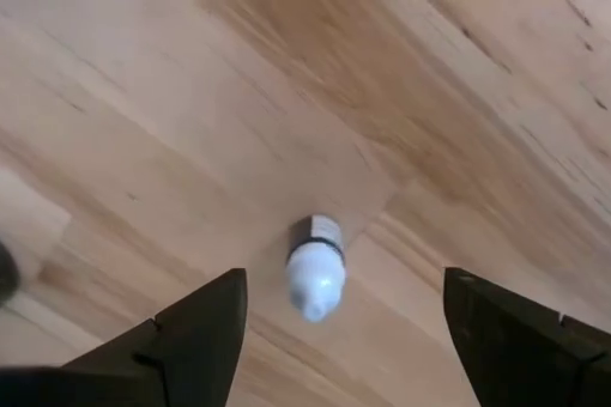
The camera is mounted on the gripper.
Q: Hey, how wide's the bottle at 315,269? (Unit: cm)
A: That'd be about 1.7 centimetres.
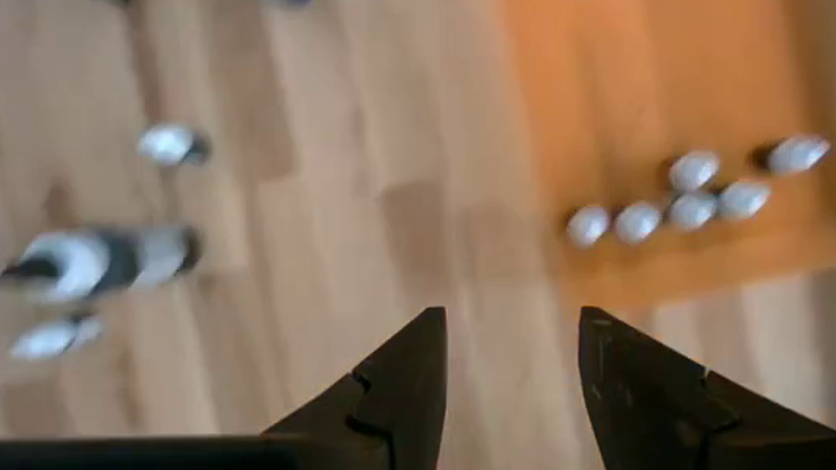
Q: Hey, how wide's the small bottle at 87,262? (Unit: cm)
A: That'd be about 3.0 centimetres.
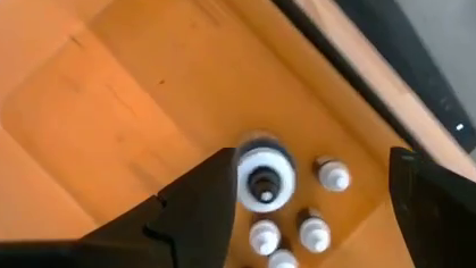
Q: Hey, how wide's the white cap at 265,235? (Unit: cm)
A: That'd be about 1.9 centimetres.
